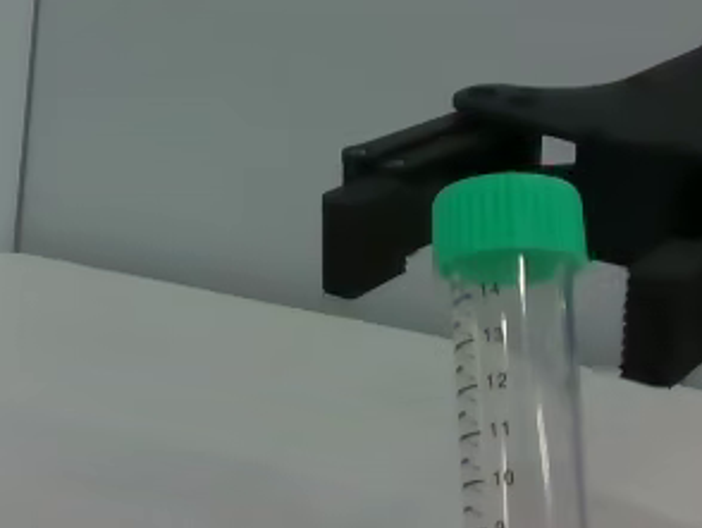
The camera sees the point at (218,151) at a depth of 78.9 centimeters.
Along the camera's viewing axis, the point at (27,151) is 80.9 centimeters out.
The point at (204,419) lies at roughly 65.0 centimeters from the camera.
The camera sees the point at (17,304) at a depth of 74.1 centimeters.
